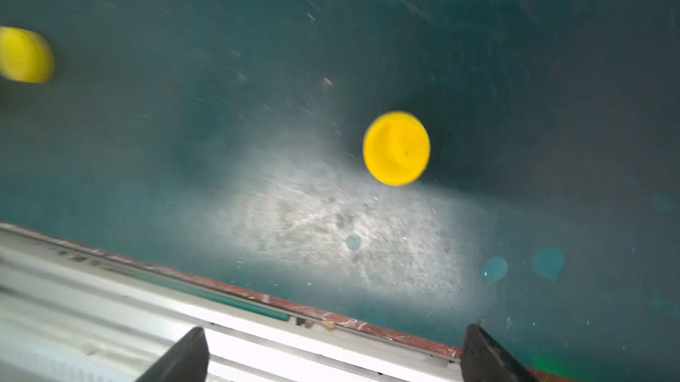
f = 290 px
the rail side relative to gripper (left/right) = Left.
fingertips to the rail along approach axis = 3 inches.
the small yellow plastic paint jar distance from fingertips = 3 inches.
